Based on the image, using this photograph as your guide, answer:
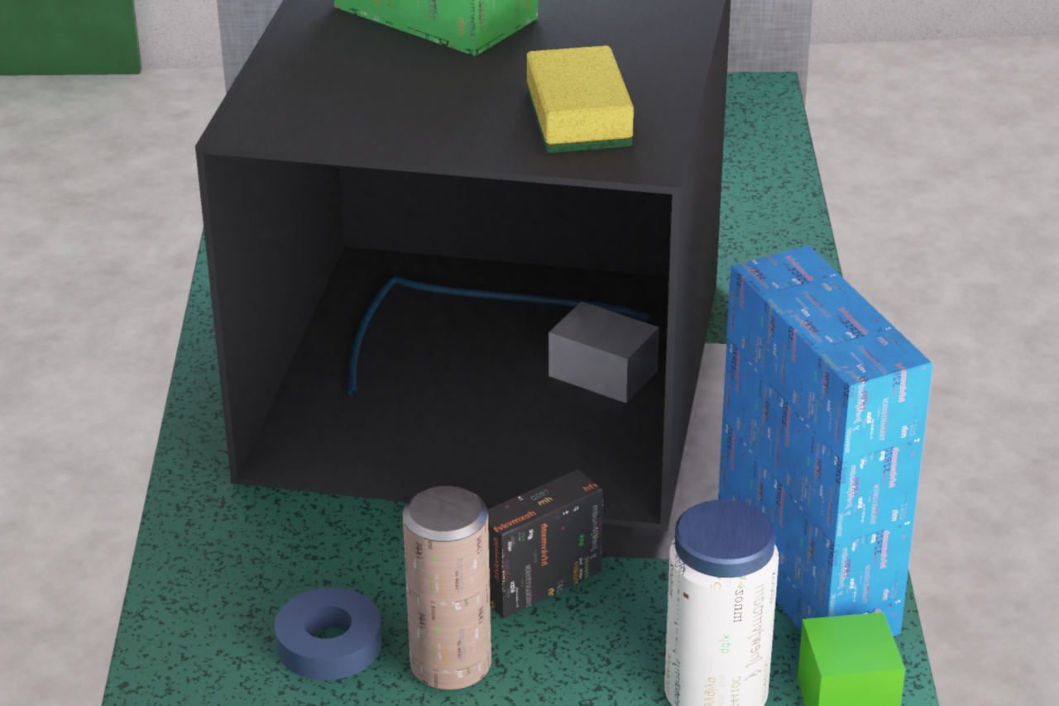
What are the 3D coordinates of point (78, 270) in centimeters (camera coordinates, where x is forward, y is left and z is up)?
(347.9, 70.8, 12.9)

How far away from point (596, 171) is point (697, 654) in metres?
0.314

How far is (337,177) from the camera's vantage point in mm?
1821

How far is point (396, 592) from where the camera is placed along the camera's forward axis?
1519mm

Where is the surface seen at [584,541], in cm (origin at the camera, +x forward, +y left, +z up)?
(150.6, -3.7, -12.8)

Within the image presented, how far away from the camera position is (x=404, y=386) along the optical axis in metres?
1.705

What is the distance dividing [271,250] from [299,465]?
0.161 m

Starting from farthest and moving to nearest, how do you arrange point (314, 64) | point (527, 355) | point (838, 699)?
point (527, 355), point (314, 64), point (838, 699)

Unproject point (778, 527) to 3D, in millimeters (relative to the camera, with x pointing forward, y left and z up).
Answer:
(1473, -166, -116)

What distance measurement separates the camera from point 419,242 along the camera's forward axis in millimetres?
1853

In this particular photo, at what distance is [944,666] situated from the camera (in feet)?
8.968

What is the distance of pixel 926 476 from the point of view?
9.979 feet

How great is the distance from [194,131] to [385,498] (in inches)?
92.18

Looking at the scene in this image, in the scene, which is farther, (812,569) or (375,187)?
(375,187)

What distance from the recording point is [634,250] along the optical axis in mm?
1819

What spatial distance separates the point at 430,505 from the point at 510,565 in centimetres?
11.0

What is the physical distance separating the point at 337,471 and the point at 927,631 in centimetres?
135.7

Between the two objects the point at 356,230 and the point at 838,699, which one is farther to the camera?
the point at 356,230

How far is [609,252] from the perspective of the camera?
1.825 m

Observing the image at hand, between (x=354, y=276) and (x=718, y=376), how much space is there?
1.055 feet

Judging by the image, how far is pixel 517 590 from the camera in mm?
1488

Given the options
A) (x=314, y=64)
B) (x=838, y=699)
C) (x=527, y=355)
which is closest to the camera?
(x=838, y=699)
